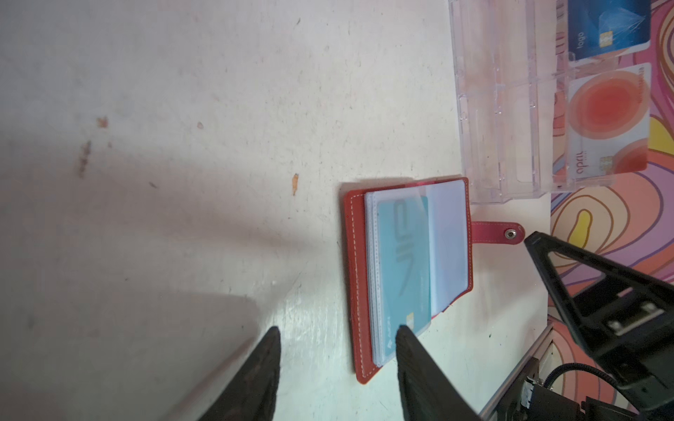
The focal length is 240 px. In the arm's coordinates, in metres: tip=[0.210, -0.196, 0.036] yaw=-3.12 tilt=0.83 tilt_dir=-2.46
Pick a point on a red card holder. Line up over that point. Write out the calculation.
Red card holder: at (483, 231)
Spot straight below the gripper: (300, 319)
Offset right in the picture ≈ 0.197 m
Offset up in the picture ≈ 0.028 m
Picture right, in the arm's axes = (cos(yaw), sin(yaw)) = (cos(-3.12), sin(-3.12)) = (-1.000, -0.022)
Picture up, in the arm's axes = (-sin(yaw), cos(yaw)) = (0.022, -1.000)
Move = offset right · picture right + offset up · picture up = 0.197 · (-1.000, -0.022) + 0.028 · (0.022, -1.000) = (-0.196, -0.032) m
Target = tip + move = (0.210, -0.196) + (-0.196, -0.032) = (0.014, -0.228) m
Length of the move = √((-0.196)² + (-0.032)²) = 0.199 m
Already lined up (within 0.02 m)? 0.199 ≥ 0.02, so no
